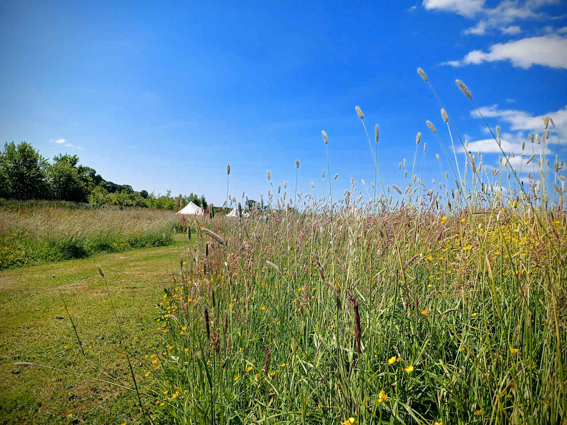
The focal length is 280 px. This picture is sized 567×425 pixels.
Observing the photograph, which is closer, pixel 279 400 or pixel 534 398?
pixel 534 398

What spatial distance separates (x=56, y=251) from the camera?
7.68 metres

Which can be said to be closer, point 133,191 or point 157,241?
point 157,241

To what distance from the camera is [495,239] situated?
8.61ft

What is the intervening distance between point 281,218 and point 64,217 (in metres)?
10.7

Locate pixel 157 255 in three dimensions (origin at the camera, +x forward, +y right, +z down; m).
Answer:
(8.83, -3.92, 1.34)

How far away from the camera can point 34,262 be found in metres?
7.04

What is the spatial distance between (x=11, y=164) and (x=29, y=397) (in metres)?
29.5

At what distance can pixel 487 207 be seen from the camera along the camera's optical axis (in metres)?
3.49

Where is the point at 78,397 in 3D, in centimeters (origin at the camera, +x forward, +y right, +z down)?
(239, -172, 155)

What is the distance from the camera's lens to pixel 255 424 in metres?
1.45

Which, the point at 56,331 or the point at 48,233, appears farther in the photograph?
the point at 48,233

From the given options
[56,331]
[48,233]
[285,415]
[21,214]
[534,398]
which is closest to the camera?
[534,398]

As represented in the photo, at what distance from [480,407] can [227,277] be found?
2187 mm

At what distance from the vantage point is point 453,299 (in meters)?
2.02

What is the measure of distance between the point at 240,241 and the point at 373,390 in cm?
223

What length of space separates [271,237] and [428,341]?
7.76 feet

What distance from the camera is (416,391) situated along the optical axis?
1.47m

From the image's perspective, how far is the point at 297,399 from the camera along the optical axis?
1388 millimetres

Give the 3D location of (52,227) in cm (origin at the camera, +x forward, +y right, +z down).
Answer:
(869, -706, 45)

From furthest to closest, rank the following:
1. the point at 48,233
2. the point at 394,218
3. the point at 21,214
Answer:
the point at 21,214 > the point at 48,233 > the point at 394,218

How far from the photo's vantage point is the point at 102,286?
5.37m

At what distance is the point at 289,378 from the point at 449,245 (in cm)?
191
